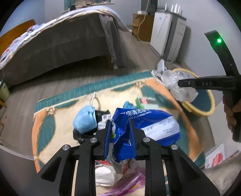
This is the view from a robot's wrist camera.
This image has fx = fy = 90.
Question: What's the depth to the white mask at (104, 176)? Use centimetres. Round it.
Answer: ~12 cm

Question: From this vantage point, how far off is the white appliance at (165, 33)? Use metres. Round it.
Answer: ~0.69 m

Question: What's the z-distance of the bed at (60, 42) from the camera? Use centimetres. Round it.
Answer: ~48 cm

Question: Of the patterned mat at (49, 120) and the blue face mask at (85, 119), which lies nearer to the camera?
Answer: the blue face mask

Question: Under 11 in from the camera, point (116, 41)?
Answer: no

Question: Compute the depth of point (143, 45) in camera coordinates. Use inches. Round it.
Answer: ~47 in

